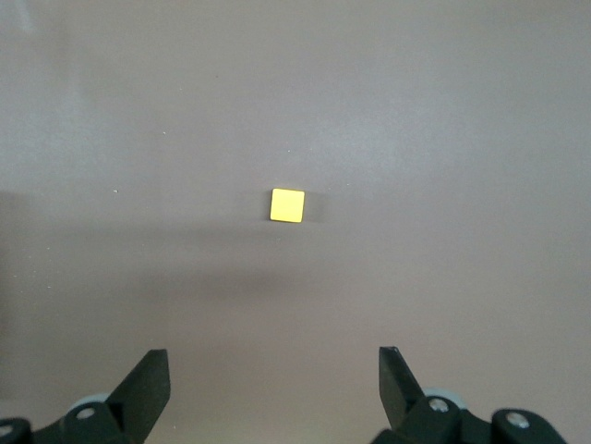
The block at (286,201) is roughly 5 centimetres across.
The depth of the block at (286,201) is 56 centimetres.
